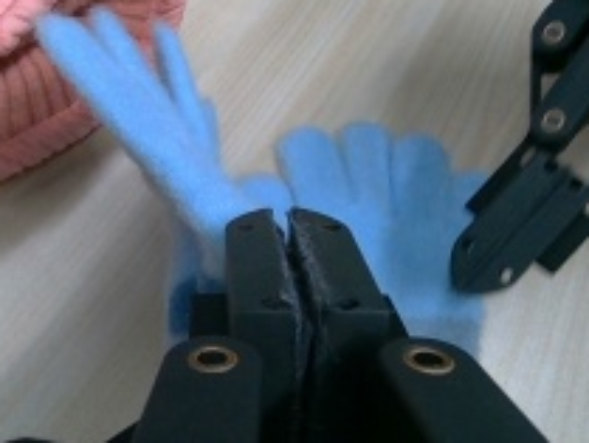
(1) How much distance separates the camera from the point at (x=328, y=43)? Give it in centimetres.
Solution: 24 centimetres
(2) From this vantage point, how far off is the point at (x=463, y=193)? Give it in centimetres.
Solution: 21 centimetres
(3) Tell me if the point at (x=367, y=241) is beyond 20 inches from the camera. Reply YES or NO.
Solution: NO
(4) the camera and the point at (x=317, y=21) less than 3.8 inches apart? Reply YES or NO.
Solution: NO
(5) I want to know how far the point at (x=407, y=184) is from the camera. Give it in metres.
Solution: 0.21 metres
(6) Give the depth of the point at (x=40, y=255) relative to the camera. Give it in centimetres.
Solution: 16 centimetres
